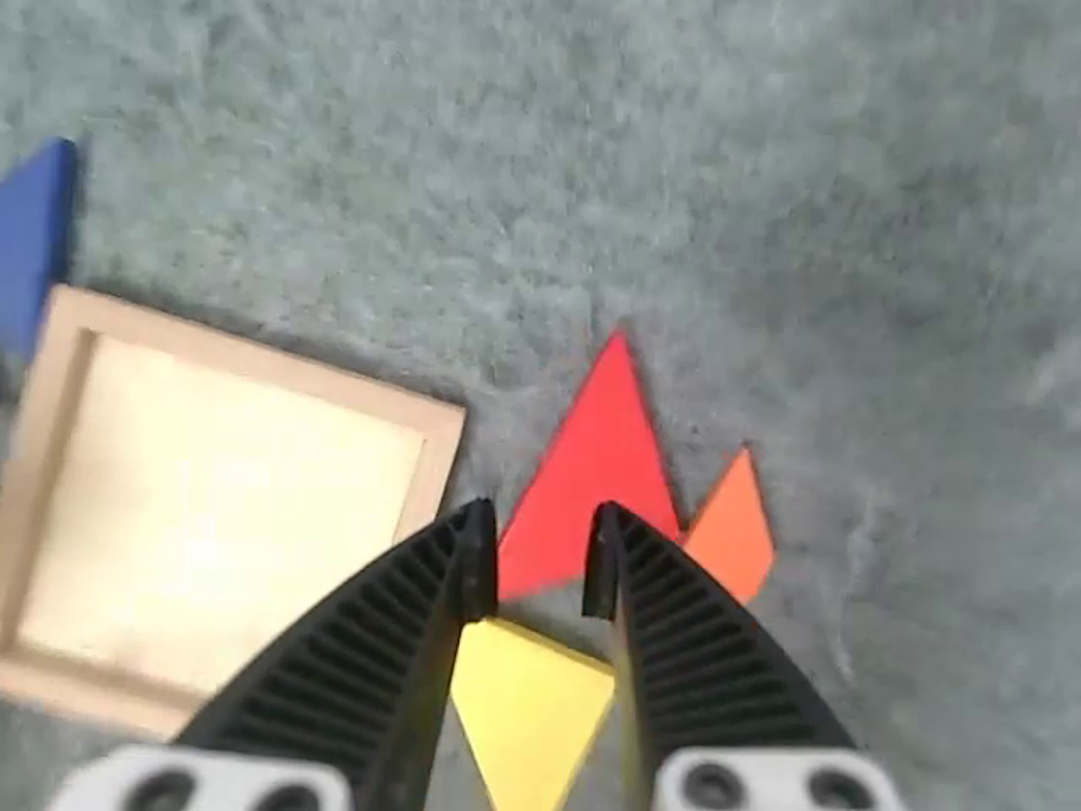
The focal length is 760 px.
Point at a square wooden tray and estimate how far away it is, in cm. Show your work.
Location: (205, 477)
Endpoints: (143, 732), (262, 346)
Span in pixels = sqrt((262 - 143)^2 + (732 - 346)^2) = 404 px
True span: about 12.1 cm
Depth = focal length * true span / span in pixels = 760 * 12.1 / 404 = 22.8 cm
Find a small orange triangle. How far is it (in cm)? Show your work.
Location: (730, 541)
Endpoints: (706, 500), (772, 544)
Span in pixels = sqrt((772 - 706)^2 + (544 - 500)^2) = 79 px
True span: about 2.5 cm
Depth = focal length * true span / span in pixels = 760 * 2.5 / 79 = 24.1 cm
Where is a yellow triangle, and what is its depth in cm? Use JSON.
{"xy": [531, 696], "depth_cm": 23.3}
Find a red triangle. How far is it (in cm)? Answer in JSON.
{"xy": [602, 457], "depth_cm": 23.1}
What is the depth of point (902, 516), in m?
0.24
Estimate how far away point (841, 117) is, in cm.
23.1
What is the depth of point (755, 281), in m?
0.23
